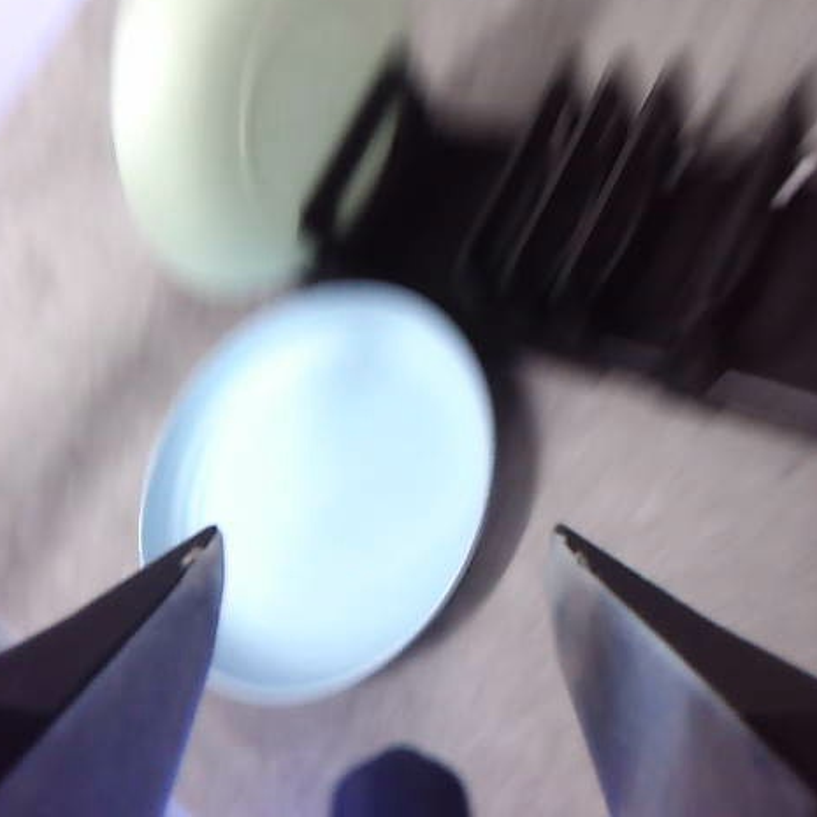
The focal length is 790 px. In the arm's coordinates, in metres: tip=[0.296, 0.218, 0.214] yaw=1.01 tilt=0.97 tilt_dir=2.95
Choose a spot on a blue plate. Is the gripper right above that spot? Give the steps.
Blue plate: at (329, 438)
Where the gripper would land: (638, 708)
Offset right in the picture ≈ -0.138 m
Offset up in the picture ≈ 0.137 m
Picture right, in the arm's axes = (cos(yaw), sin(yaw)) = (cos(1.01), sin(1.01)) = (0.532, 0.847)
Picture up, in the arm's axes = (-sin(yaw), cos(yaw)) = (-0.847, 0.532)
Move = offset right × picture right + offset up × picture up = -0.138 × (0.532, 0.847) + 0.137 × (-0.847, 0.532) = (-0.189, -0.044) m
Target = tip + move = (0.296, 0.218) + (-0.189, -0.044) = (0.107, 0.174) m
Length of the move = √((-0.189)² + (-0.044)²) = 0.194 m
Lined up (within 0.02 m)? 0.194 ≥ 0.02, so no
